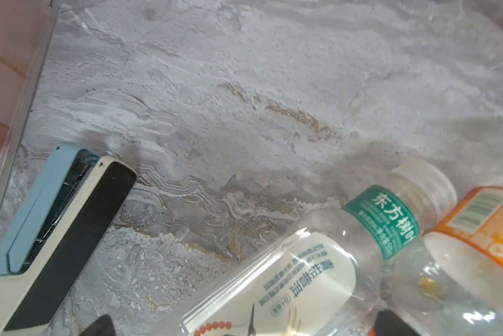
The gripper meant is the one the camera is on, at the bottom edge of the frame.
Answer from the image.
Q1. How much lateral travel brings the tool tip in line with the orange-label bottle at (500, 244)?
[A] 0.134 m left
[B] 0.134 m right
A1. [B]

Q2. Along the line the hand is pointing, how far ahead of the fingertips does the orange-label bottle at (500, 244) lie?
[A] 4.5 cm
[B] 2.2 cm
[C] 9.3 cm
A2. [A]

